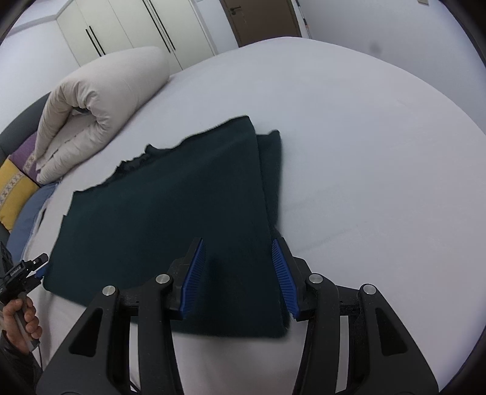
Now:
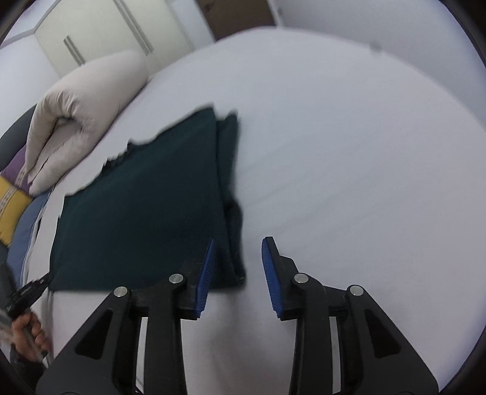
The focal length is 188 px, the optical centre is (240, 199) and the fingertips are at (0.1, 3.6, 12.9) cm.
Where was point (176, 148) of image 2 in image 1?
[207, 162]
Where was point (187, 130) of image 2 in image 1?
[222, 140]
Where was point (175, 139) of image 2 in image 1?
[205, 151]
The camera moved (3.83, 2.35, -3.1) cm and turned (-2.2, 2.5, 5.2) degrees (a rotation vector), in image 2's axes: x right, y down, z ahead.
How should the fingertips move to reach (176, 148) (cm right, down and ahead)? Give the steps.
Match in image 1: (207, 162)
Lens distortion: too large to triangulate
Depth ≈ 27.5 cm
Right of the camera ≈ -10.1 cm
Down from the camera ≈ -8.1 cm
From the fingertips = (right, down, depth) − fingertips = (-10.1, -8.1, 27.5) − (0.1, 3.6, 12.9) = (-10.2, -11.7, 14.6) cm
Between the fingers? no
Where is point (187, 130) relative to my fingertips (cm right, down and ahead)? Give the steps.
Match in image 1: (222, 140)
Lens distortion: too large to triangulate
Depth ≈ 29.1 cm
Right of the camera ≈ -8.9 cm
Down from the camera ≈ -11.7 cm
From the fingertips = (right, down, depth) − fingertips = (-8.9, -11.7, 29.1) − (0.1, 3.6, 12.9) = (-9.0, -15.3, 16.2) cm
Between the fingers? no
